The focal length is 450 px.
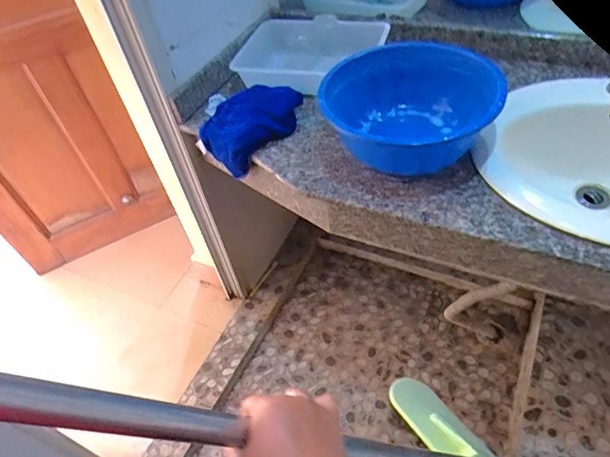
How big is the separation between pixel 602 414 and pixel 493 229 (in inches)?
25.53

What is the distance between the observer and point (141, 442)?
1.124 m

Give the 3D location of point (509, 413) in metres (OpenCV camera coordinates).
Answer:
(0.539, 0.488, 1.179)

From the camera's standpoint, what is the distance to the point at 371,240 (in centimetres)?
82.7

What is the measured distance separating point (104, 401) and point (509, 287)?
3.280 feet

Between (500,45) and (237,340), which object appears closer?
(500,45)

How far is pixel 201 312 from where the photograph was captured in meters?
1.390

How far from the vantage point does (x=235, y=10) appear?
1.088 m

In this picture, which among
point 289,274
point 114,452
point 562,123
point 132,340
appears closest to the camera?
point 562,123

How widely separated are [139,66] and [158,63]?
9.1 cm

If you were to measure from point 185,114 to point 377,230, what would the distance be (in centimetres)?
48.8

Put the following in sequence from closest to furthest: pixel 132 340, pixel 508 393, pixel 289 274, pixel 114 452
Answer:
pixel 114 452, pixel 508 393, pixel 132 340, pixel 289 274

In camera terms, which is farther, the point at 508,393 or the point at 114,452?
the point at 508,393

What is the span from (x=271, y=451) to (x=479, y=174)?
58.5cm

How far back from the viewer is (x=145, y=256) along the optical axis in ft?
5.153

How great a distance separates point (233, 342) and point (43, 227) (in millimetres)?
689

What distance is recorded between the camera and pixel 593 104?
83.9 cm

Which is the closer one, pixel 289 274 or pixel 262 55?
pixel 262 55

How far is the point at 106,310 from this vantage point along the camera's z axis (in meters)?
1.435

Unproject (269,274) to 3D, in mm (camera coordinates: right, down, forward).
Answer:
(-117, 150, 1471)

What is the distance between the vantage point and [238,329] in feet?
4.415

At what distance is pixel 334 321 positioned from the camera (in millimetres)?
1394

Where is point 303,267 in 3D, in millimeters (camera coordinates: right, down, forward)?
(-4, 131, 1519)
